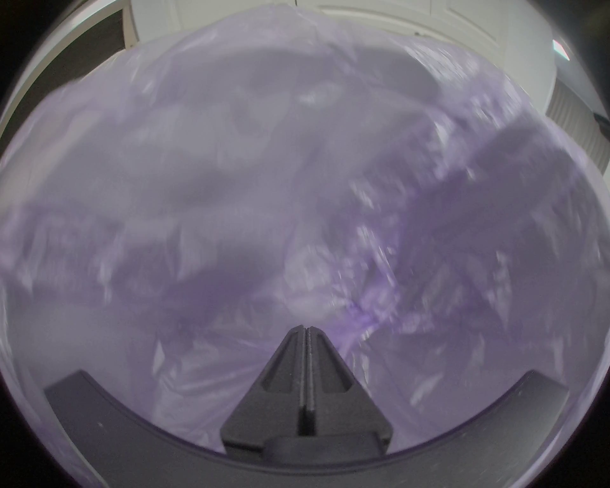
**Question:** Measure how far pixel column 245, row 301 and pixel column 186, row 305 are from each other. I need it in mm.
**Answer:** 82 mm

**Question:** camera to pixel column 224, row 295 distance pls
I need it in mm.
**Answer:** 174 mm

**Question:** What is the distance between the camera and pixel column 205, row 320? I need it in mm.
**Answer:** 172 mm

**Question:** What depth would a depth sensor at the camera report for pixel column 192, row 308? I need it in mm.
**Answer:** 172 mm

